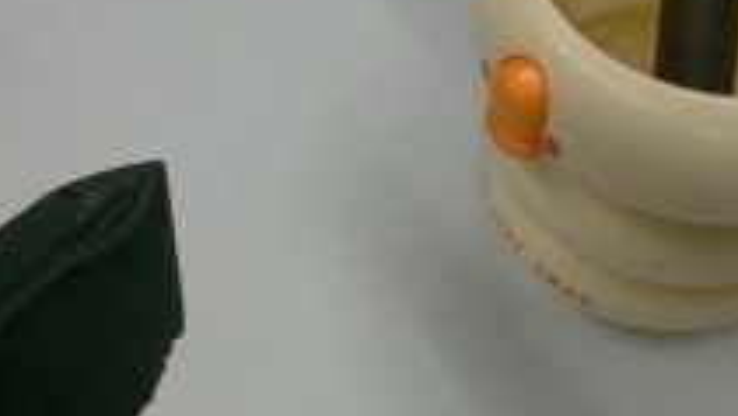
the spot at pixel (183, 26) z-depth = 287 mm.
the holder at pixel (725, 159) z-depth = 127 mm.
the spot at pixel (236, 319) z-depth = 230 mm.
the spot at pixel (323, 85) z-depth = 265 mm.
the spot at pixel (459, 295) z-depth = 221 mm.
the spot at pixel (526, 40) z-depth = 141 mm.
